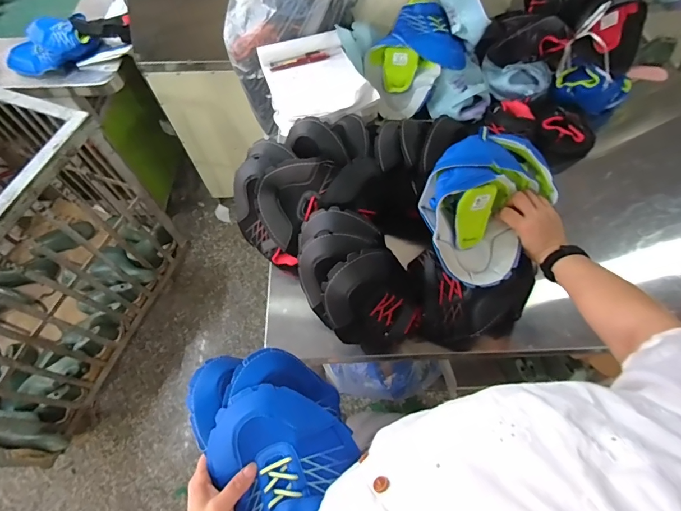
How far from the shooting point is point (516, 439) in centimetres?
25.7

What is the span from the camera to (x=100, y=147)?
3.181 feet

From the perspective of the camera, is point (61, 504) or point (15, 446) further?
point (61, 504)

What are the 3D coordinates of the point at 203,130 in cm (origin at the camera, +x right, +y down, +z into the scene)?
(-48.0, -43.8, 134.6)

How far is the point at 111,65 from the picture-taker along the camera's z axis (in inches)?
44.43

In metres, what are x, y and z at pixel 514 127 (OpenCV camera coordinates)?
(0.382, -0.282, 0.844)

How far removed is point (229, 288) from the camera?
1586 mm

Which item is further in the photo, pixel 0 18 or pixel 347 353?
pixel 0 18

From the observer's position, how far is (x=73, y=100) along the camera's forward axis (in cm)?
117.8

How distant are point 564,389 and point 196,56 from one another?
124.6 centimetres

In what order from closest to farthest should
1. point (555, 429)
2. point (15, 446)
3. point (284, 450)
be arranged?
point (555, 429)
point (284, 450)
point (15, 446)

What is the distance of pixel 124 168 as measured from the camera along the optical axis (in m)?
1.061

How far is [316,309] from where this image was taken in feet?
2.146

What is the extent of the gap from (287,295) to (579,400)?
51.7 centimetres

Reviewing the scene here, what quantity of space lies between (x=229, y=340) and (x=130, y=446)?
47.5 centimetres

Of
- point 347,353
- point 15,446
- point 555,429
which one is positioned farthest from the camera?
point 15,446

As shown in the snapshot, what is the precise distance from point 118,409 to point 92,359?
317 mm

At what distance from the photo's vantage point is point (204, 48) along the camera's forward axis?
3.653 feet

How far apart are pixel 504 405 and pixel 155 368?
4.831ft

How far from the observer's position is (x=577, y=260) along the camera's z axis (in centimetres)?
52.4

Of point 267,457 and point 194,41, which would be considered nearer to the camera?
point 267,457

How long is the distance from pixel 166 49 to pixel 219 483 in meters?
1.143

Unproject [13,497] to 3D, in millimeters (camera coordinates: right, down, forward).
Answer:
(-1107, 819, 1296)
